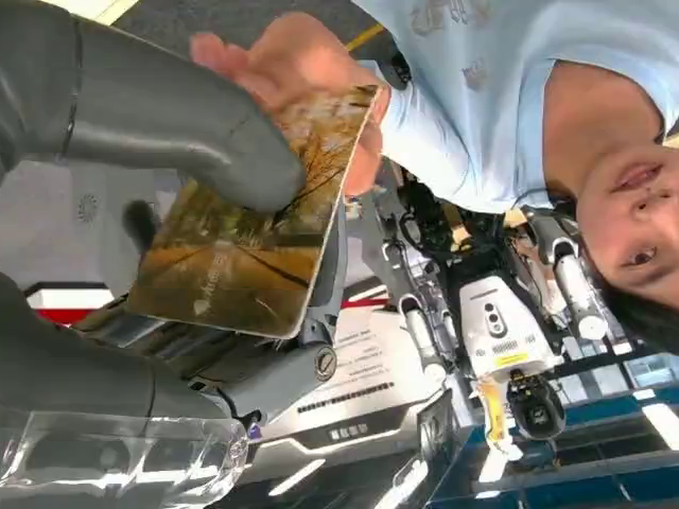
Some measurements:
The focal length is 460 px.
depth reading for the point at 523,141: 0.64 m.
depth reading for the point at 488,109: 0.65 m.
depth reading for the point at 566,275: 1.67 m.
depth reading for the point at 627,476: 3.25 m.
